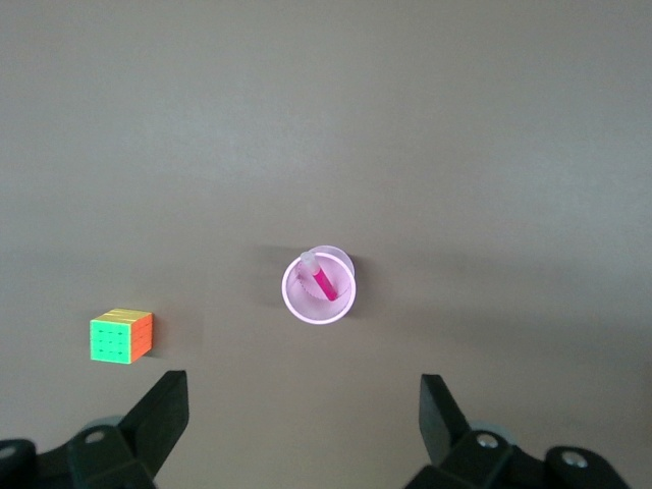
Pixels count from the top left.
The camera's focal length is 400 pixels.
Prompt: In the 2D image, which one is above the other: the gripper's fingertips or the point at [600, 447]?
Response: the gripper's fingertips

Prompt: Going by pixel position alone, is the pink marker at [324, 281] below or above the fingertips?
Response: above

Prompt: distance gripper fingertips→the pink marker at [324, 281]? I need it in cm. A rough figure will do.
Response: 35 cm

